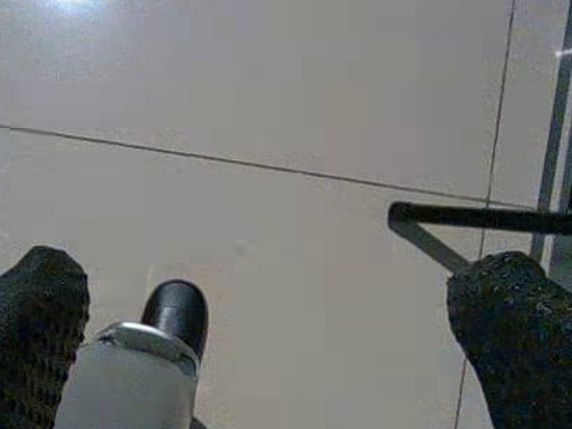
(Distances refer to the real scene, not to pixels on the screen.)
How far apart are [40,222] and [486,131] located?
0.515 metres

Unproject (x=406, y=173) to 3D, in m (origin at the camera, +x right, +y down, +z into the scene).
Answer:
(0.136, -0.046, 0.668)

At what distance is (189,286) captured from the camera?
0.608 m

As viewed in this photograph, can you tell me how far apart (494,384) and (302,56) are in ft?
1.936

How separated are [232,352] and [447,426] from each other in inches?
10.67

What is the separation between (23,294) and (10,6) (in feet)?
2.013

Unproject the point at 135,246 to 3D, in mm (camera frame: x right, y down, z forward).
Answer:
(-164, 35, 606)

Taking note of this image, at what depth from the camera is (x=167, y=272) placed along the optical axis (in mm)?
613

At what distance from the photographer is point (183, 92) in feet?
2.026

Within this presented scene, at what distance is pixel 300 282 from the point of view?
0.643 metres

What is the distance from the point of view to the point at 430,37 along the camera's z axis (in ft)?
2.210

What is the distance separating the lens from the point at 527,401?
3.19 inches

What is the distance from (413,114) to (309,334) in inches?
10.89

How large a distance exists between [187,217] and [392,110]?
262 mm

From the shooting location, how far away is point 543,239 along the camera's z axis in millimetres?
709

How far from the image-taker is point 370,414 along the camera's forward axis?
660 millimetres

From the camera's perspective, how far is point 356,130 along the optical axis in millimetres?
656

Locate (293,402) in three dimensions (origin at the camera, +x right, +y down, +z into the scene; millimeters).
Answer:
(7, 214, 642)
